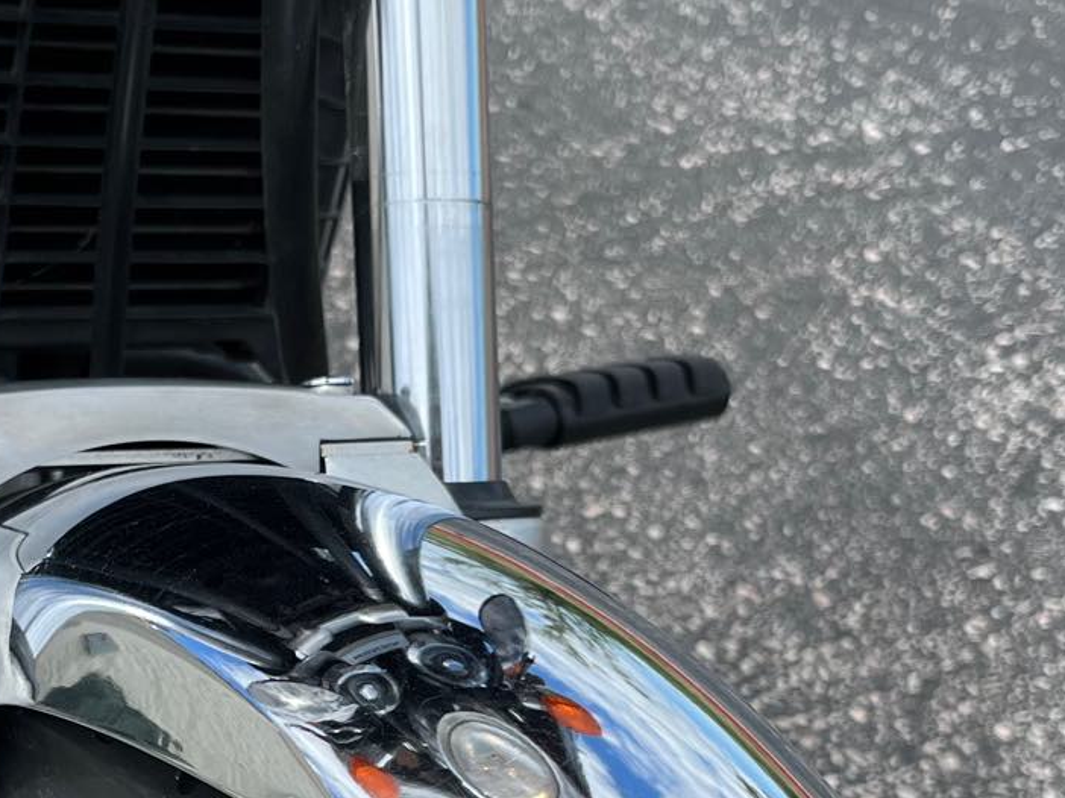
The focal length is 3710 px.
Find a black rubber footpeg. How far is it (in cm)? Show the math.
Position in the image: (612, 401)
Opposite edges: (501, 417), (731, 383)
Size in the image = sqrt((731 - 501)**2 + (417 - 383)**2) = 232 px
True size ~ 8.0 cm
Depth = focal length * true size / size in the image = 3710 * 8.0 / 232 = 127.9 cm
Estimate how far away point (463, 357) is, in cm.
100.3
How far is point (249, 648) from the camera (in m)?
0.851
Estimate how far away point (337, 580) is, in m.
0.874
